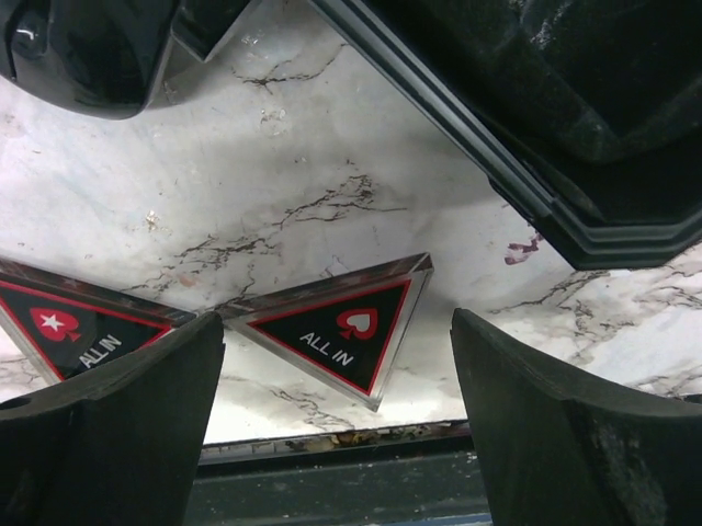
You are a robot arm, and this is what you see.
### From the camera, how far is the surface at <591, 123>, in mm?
About 73 mm from the camera.

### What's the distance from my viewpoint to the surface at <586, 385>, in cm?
I'd say 8 cm.

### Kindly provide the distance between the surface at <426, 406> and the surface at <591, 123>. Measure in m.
Roughly 0.14 m.

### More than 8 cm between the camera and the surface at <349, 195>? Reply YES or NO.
YES.

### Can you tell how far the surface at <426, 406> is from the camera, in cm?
I'd estimate 18 cm.

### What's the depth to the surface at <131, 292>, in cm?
The camera is 14 cm from the surface at <131, 292>.

